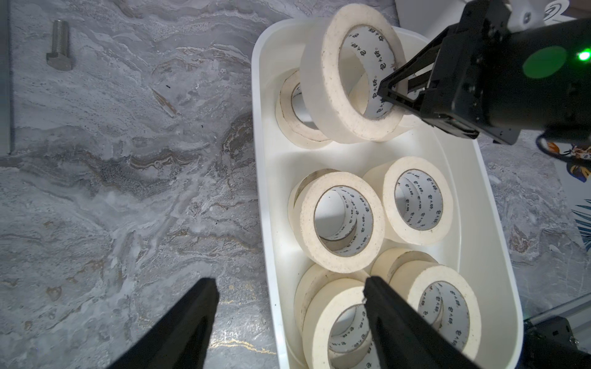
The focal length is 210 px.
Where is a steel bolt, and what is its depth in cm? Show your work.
Pixel: (59, 45)
Edge pixels: (54, 20), (60, 70)
Size in pixels = sqrt((60 - 54)^2 + (70 - 20)^2) = 50 px
Actual size: about 6.7 cm
Distance from the camera = focal length * actual size / size in pixels = 210 * 6.7 / 50 = 28.1 cm
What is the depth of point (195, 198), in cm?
28.5
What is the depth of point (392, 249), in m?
0.320
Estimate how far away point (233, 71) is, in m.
0.336
